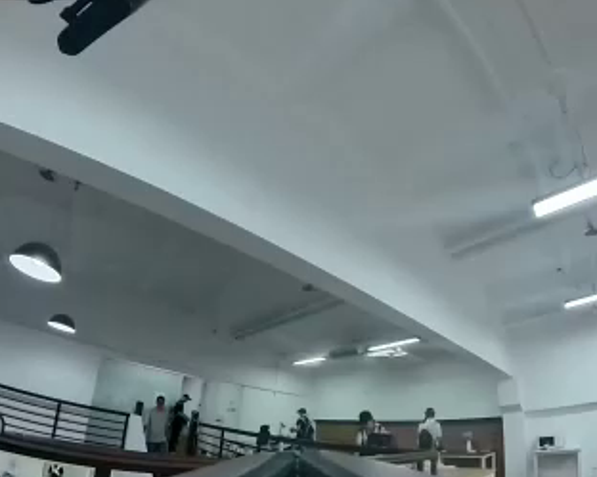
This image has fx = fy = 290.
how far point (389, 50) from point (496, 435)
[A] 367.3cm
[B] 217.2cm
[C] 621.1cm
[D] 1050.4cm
C
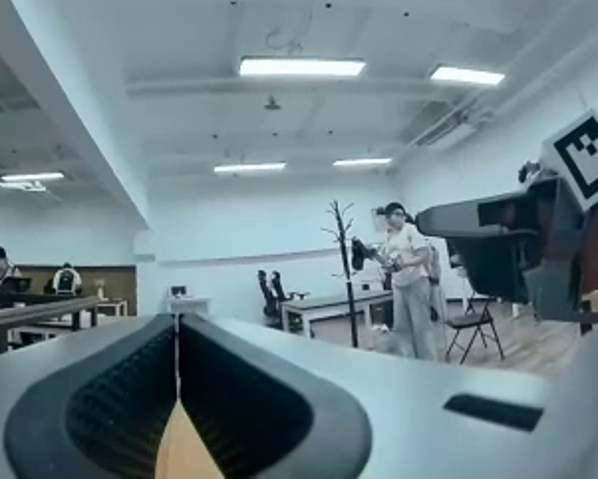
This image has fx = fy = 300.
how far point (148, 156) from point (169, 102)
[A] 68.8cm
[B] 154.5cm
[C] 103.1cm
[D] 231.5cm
B
